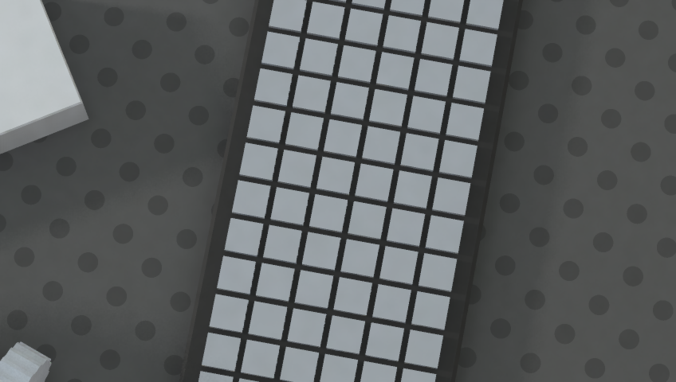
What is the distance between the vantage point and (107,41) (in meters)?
1.351

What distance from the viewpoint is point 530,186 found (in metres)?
1.336

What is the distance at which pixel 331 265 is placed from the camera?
131.0cm

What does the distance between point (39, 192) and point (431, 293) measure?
0.653 feet

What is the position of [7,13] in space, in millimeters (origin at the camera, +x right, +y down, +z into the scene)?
(-160, -86, 1318)

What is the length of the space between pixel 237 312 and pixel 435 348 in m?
0.097

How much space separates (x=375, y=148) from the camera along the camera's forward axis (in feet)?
4.339

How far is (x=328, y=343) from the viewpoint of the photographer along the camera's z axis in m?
1.303

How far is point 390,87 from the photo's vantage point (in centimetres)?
133.2

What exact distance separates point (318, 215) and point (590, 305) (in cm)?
13.9

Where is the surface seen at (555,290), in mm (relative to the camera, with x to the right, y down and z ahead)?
(106, 49, 1325)

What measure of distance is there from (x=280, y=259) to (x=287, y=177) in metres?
0.040

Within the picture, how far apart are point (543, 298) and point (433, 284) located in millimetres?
57

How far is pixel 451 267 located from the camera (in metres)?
1.310

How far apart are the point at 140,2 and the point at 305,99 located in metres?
0.100

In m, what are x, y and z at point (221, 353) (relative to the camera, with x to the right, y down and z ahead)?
(-0.056, 0.078, 1.301)

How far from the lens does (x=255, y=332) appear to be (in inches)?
51.32

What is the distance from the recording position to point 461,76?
1330 millimetres
